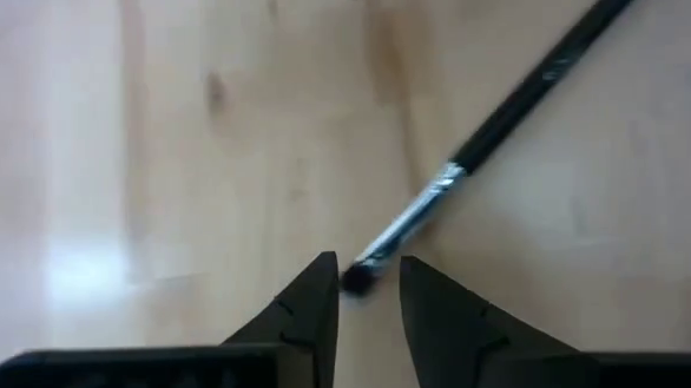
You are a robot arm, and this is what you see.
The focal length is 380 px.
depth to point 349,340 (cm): 12
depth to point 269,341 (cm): 6
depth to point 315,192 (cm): 13
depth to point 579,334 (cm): 10
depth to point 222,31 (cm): 15
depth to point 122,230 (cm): 15
